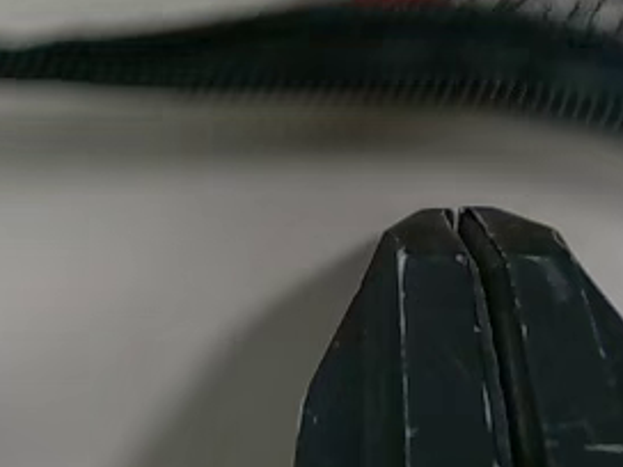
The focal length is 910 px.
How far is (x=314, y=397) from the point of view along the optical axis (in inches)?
2.79

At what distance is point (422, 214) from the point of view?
91 mm

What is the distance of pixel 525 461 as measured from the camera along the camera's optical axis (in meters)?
0.061

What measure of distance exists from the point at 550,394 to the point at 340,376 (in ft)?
0.053

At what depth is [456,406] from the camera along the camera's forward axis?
6.4cm

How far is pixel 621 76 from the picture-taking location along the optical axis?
0.326 ft

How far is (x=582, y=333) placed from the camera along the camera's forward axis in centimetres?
6.9

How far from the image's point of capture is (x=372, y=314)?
0.073m

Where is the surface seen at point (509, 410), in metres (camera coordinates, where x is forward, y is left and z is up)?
(0.065, -0.014, -0.013)

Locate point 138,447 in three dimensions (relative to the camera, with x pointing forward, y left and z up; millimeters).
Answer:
(101, 18, -23)

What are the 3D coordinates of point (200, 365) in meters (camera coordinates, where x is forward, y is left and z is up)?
(0.104, 0.012, -0.015)

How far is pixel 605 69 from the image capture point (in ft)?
0.327

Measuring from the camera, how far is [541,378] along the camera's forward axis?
0.215 ft
